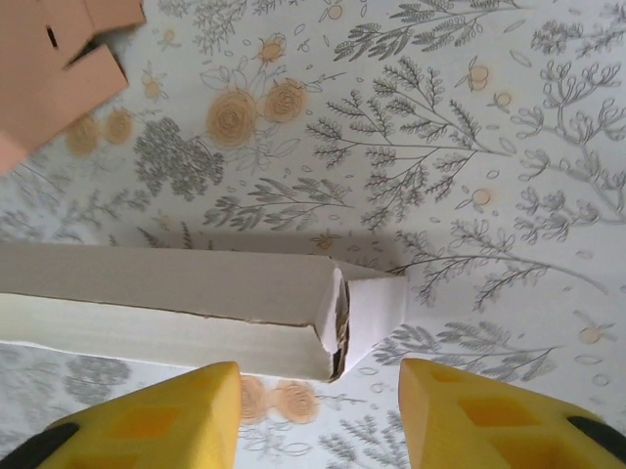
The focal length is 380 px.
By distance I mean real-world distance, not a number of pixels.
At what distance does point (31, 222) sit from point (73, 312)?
274 millimetres

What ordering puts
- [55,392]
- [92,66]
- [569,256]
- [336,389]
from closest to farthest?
[569,256] < [336,389] < [92,66] < [55,392]

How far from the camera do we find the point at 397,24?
0.754 feet

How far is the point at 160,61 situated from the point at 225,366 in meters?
0.28

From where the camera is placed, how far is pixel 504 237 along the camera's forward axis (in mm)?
209

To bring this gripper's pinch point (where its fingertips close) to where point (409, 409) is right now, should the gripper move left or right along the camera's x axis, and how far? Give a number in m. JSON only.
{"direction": "right", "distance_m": 0.020}

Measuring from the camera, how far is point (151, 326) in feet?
0.40

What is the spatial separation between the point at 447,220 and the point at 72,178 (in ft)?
1.00

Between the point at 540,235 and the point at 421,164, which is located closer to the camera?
the point at 540,235

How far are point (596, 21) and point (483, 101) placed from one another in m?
0.06

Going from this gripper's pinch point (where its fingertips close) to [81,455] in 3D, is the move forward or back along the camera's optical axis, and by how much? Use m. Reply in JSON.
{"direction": "back", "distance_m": 0.036}

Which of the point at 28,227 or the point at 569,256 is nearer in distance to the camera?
the point at 569,256

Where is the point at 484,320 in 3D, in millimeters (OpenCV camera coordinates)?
(94, 49, 213)

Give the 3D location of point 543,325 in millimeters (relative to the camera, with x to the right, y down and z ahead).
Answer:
(122, 49, 202)

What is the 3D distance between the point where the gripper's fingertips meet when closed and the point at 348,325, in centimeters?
2.1

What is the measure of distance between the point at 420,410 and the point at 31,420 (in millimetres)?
403

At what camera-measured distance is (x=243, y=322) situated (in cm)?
10.6

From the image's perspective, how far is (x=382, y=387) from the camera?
23.2cm

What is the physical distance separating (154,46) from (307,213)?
0.18 meters

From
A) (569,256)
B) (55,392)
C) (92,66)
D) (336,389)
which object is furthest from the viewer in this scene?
(55,392)

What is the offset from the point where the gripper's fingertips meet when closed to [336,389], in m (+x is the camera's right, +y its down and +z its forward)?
(0.012, 0.063, 0.148)

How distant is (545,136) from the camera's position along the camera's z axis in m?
0.20

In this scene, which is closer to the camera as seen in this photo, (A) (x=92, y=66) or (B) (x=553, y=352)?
(B) (x=553, y=352)

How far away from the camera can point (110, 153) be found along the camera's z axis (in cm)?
30.9

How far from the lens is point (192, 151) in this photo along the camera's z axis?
0.28m

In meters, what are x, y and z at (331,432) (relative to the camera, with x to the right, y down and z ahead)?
(0.010, 0.127, 0.243)

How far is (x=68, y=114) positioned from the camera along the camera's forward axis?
31.8 centimetres
